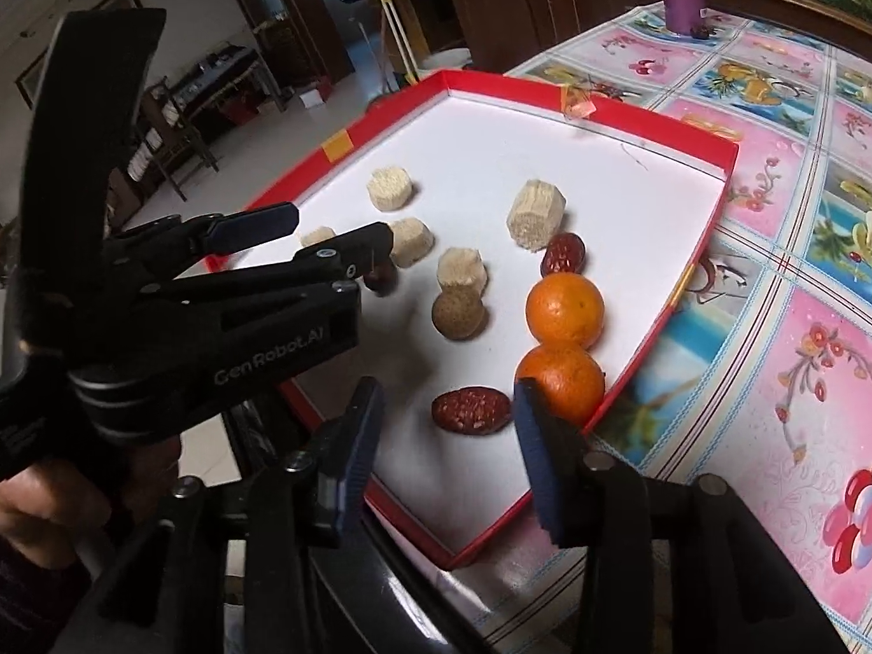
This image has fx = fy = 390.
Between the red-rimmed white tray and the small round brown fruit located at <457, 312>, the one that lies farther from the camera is the red-rimmed white tray.
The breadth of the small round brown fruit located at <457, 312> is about 23 millimeters.
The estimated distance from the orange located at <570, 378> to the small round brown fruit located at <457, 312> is 62 millimeters.
